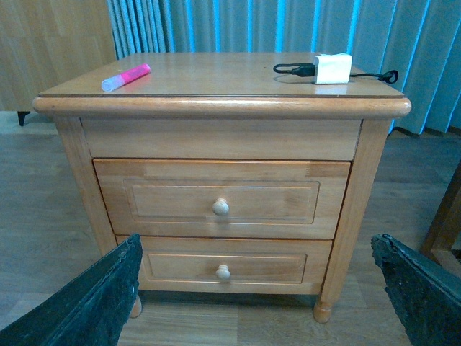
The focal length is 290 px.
Input: Sliding the camera sideways to get the white charger located at (332,68) out of the shot quickest, which way should it move, left or right?
Output: left
Input: Would a small pan to the right move the white charger located at (332,68) closer to the edge of the picture?
Output: no
